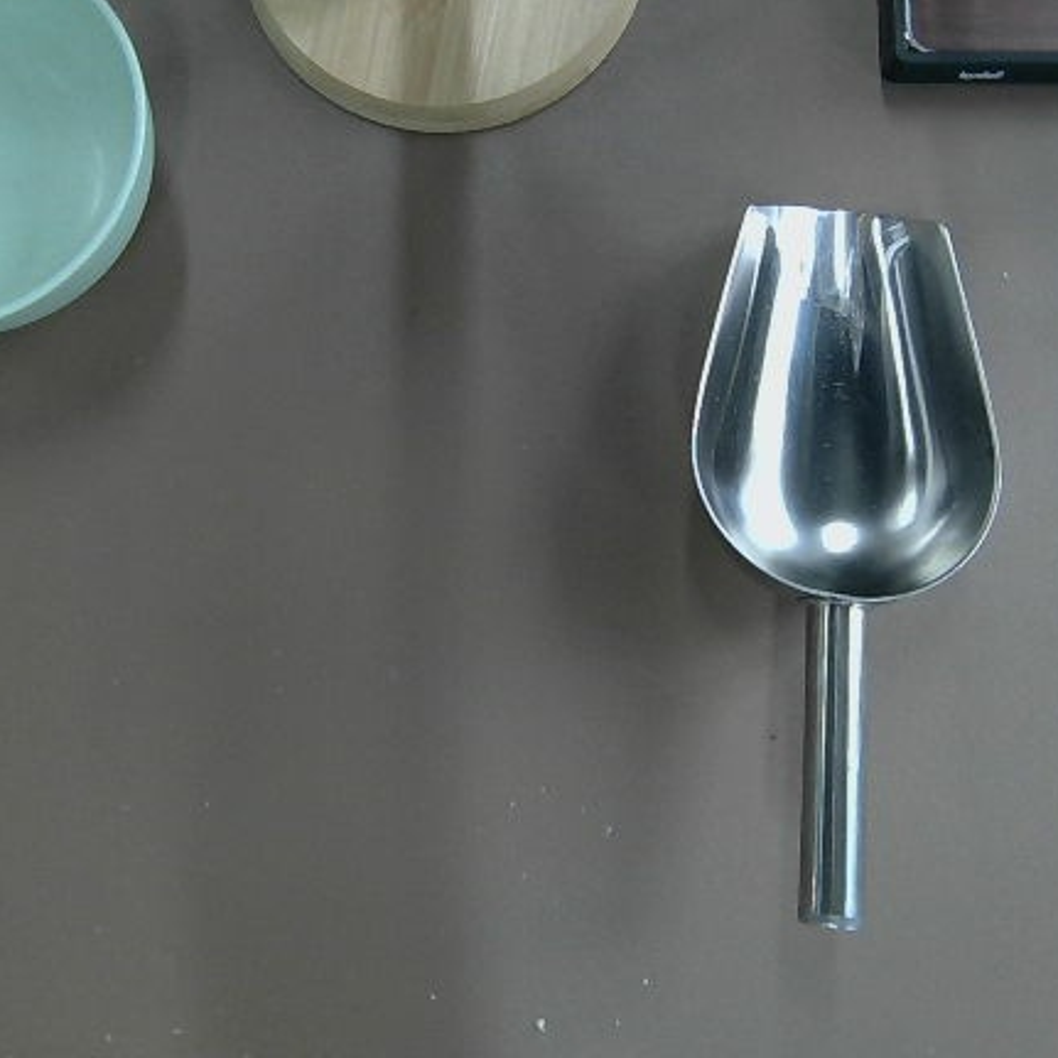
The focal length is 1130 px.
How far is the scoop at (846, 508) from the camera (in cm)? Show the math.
True span: about 23.6 cm
Edge pixels: (846, 212), (846, 929)
Apparent span = 929 - 212 = 717 px
Depth = focal length * true span / apparent span = 1130 * 23.6 / 717 = 37.2 cm
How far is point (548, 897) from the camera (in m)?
0.38
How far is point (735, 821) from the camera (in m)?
0.38
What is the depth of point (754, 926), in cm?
37.7
